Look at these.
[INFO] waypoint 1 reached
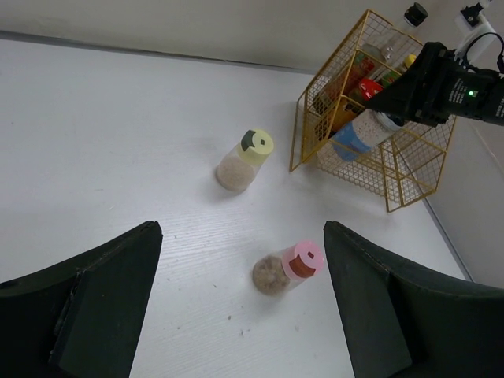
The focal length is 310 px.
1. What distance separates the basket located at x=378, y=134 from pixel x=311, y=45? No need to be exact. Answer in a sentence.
The estimated distance from pixel x=311, y=45 to the basket located at x=378, y=134 is 38 cm.
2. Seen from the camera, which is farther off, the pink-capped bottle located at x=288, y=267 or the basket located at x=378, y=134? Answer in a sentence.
Looking at the pink-capped bottle located at x=288, y=267 and the basket located at x=378, y=134, the one further back is the basket.
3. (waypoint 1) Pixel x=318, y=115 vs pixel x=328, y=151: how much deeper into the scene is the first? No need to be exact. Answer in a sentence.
Pixel x=318, y=115 sits deeper in the scene than pixel x=328, y=151, by 10 cm.
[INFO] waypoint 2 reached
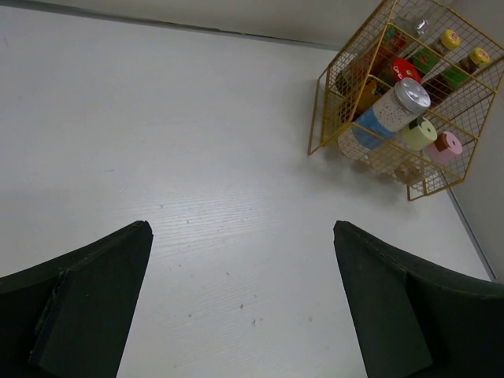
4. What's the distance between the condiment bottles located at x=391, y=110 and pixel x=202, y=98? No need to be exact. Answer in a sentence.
The distance separating the condiment bottles located at x=391, y=110 and pixel x=202, y=98 is roughly 30 cm.
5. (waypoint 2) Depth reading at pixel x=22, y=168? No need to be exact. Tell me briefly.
The range from the camera to pixel x=22, y=168 is 36 cm.
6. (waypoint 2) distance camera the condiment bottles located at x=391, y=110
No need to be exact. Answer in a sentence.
The z-distance from the camera to the condiment bottles located at x=391, y=110 is 45 cm.
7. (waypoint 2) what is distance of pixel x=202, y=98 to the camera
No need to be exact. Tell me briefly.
The camera sees pixel x=202, y=98 at a depth of 52 cm.
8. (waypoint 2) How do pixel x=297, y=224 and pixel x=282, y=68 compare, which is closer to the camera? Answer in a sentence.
Comparing how far pixel x=297, y=224 and pixel x=282, y=68 are from the camera, the nearer is pixel x=297, y=224.
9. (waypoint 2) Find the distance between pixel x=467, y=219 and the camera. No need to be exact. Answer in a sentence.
The estimated depth of pixel x=467, y=219 from the camera is 72 cm.
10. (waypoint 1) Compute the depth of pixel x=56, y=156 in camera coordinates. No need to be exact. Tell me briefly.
Pixel x=56, y=156 appears at a camera distance of 42 cm.
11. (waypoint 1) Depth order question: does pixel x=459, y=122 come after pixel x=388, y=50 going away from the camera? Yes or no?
Yes
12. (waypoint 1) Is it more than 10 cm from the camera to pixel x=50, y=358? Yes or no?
No
